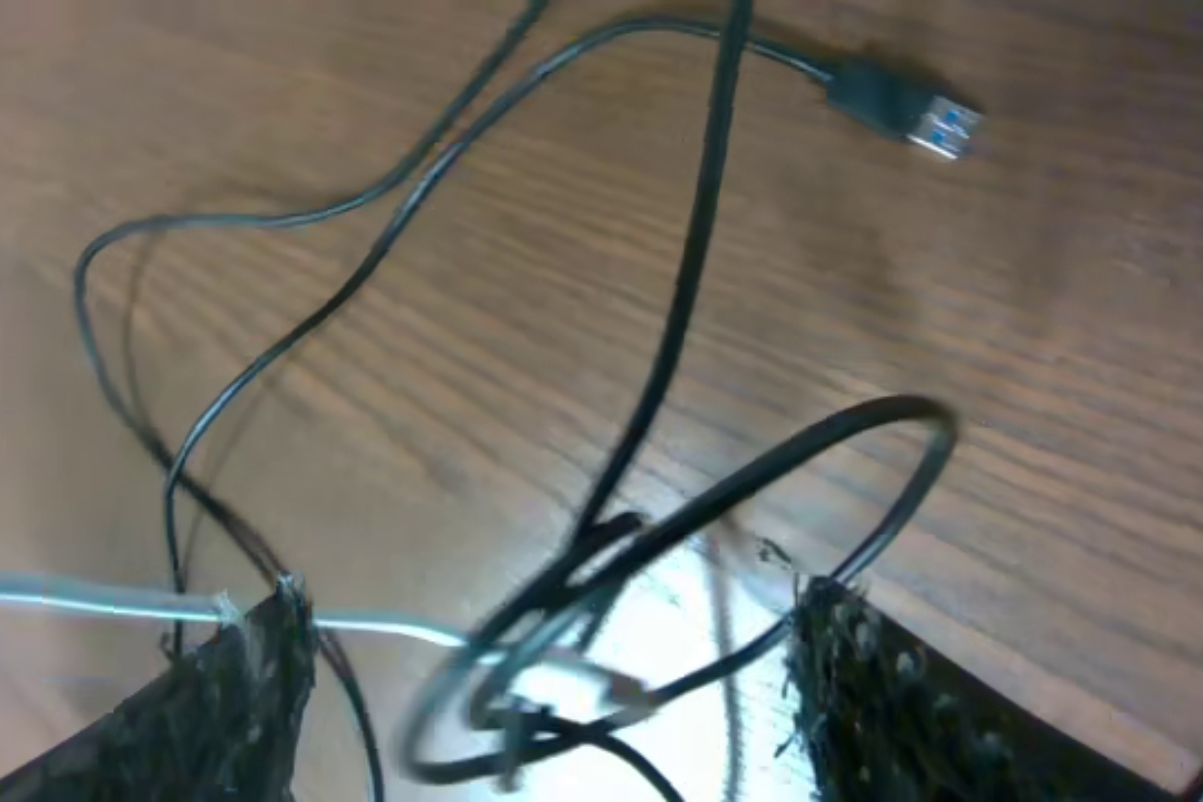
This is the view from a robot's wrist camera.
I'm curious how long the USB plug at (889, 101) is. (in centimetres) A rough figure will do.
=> About 4 centimetres
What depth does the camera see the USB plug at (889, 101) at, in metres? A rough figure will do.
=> About 0.20 metres
